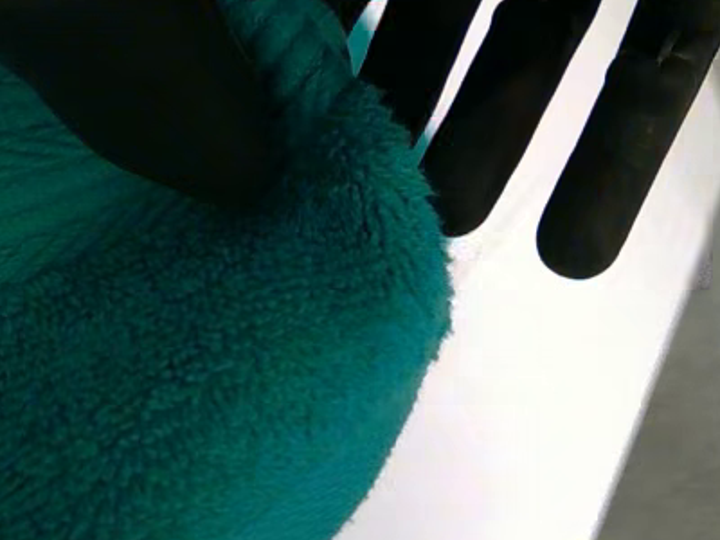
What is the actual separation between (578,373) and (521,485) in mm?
69

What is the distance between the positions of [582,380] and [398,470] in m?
0.129

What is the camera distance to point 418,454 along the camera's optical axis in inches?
9.05

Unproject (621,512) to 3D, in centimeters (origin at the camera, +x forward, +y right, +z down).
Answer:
(90.7, 33.4, 30.9)

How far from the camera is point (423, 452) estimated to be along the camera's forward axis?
23.1 cm

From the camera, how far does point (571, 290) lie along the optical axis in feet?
1.071

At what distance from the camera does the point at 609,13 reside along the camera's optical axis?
1.447 feet

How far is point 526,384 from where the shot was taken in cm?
28.3

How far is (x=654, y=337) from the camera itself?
14.98 inches

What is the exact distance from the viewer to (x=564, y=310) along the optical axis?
316 millimetres

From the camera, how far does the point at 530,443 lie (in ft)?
0.907

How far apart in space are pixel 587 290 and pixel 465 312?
10.2 centimetres

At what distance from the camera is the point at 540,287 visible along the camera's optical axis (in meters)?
0.306

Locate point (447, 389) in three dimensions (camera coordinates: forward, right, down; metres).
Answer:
(0.247, 0.030, 0.041)

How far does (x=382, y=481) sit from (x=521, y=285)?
0.114 metres

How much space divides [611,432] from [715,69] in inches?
15.78

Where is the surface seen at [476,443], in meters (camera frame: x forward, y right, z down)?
(0.252, 0.041, 0.061)
